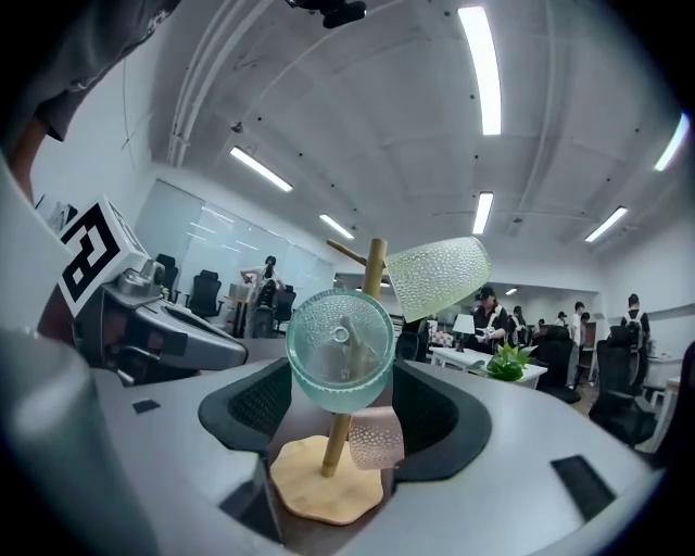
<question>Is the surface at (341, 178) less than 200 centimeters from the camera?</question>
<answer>No.</answer>
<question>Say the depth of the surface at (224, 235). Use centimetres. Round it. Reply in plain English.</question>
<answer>From the viewpoint of this photo, the surface at (224, 235) is 295 centimeters away.</answer>
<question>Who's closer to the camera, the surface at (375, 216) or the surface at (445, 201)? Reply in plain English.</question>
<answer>The surface at (375, 216) and the surface at (445, 201) differ in depth, and the closer of them is the surface at (445, 201).</answer>
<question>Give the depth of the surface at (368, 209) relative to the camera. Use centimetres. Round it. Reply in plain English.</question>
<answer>The picture puts the surface at (368, 209) at a depth of 425 centimeters.</answer>
